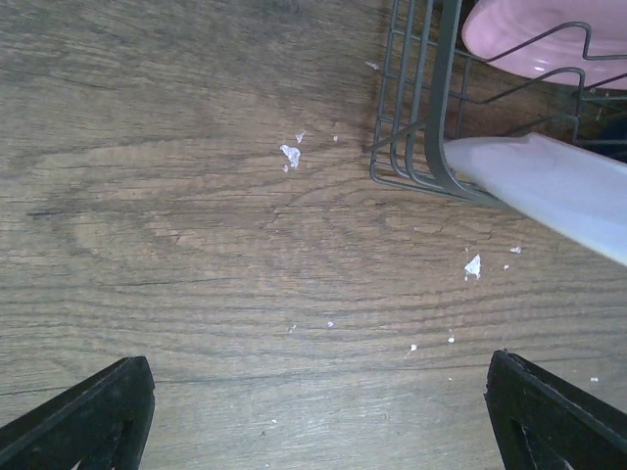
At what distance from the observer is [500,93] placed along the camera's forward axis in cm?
29.8

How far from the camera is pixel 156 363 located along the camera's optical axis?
0.23m

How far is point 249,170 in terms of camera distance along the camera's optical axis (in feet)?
0.79

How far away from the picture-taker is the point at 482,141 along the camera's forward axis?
0.18 metres

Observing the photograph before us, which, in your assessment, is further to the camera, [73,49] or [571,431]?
[73,49]

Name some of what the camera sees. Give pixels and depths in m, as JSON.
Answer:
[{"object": "white plate", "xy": [549, 187], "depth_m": 0.144}, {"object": "pink plate", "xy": [549, 40], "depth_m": 0.245}]

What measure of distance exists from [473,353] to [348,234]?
14.1cm

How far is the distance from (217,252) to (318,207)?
0.07 meters

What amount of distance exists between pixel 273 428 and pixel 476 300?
0.18 metres

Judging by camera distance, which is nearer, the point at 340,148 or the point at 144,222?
the point at 144,222

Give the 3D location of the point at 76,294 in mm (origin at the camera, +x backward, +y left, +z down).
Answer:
(-215, 136, 32)

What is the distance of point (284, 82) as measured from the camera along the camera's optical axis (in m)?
0.25

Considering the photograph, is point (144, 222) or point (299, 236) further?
point (299, 236)

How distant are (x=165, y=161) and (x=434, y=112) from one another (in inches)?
6.15

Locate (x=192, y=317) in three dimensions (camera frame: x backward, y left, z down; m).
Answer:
(-0.235, 0.076, 0.049)

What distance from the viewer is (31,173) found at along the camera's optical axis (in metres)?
0.21

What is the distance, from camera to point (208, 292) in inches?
9.33

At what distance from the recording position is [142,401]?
9.0 centimetres
